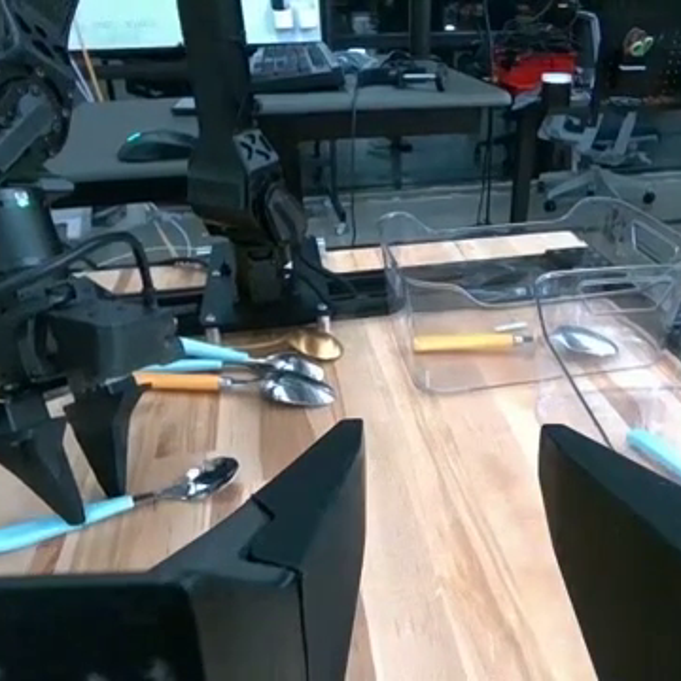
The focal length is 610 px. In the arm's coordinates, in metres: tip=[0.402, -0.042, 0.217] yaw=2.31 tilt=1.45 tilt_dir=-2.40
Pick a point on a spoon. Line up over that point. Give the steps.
Spoon: at (112, 502)
Spot straight below the gripper: below the image
Error right in the image ≈ -0.205 m
Error up in the image ≈ 0.216 m
Image right, in the arm's axes = (cos(yaw), sin(yaw)) = (cos(2.31), sin(2.31)) = (-0.674, 0.739)
Image up, in the arm's axes = (-sin(yaw), cos(yaw)) = (-0.739, -0.674)
Move = error right × image right + error up × image up = -0.205 × (-0.674, 0.739) + 0.216 × (-0.739, -0.674) = (-0.021, -0.297) m
Goal = tip + move = (0.402, -0.042) + (-0.021, -0.297) = (0.381, -0.339) m
Distance to move = √((-0.021)² + (-0.297)²) = 0.298 m
Lined up before moving (within 0.02 m)? 0.298 ≥ 0.02, so no
